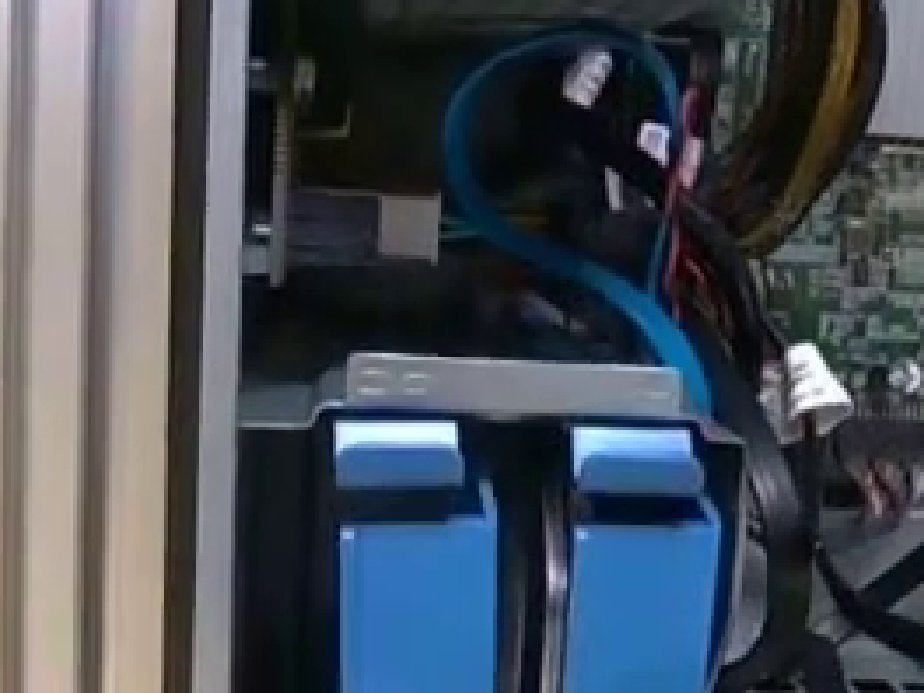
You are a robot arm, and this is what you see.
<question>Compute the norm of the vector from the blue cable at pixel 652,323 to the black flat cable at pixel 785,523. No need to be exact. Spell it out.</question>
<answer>four centimetres</answer>
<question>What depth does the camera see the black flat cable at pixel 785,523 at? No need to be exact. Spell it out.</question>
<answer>twenty-two centimetres</answer>
